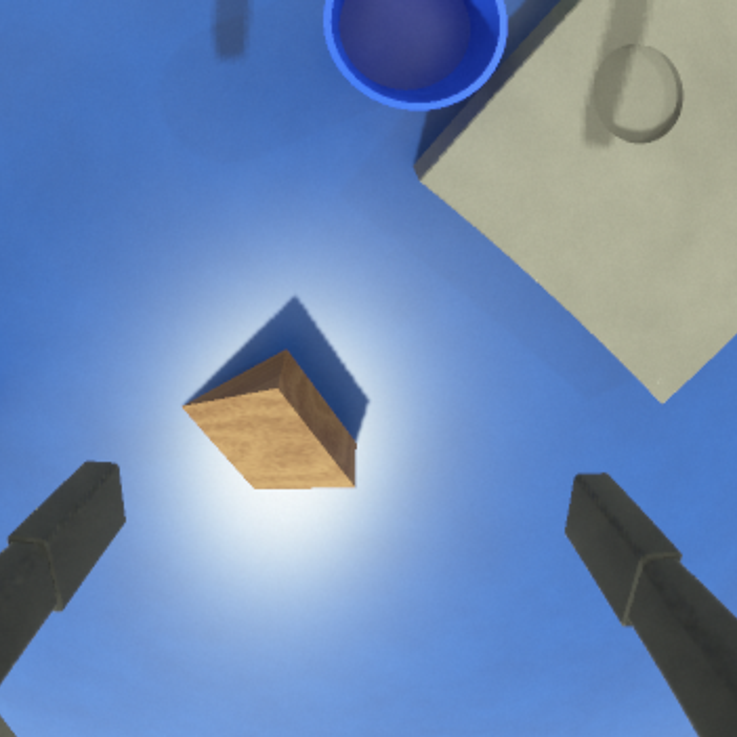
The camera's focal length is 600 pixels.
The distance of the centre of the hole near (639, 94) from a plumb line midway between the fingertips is 11.4cm.
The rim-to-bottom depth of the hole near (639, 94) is 0.4cm.
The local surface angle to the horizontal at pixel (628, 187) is 0°.
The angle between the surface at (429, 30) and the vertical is 90°.
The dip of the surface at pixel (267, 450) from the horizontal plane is 27°.
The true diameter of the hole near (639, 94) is 3.0cm.
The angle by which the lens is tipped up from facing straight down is 31°.
